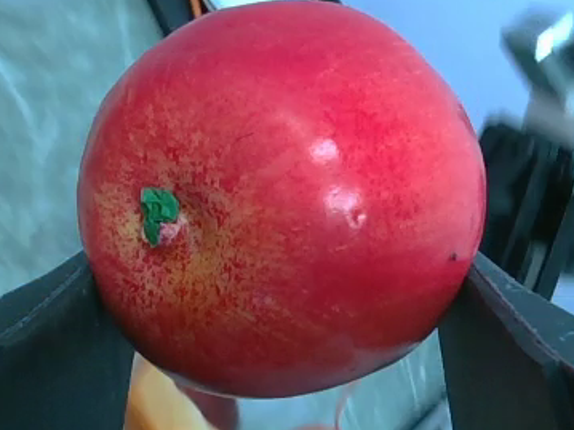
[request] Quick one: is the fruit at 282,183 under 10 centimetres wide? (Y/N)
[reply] Y.
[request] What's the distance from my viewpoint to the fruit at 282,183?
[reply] 9.5 centimetres.
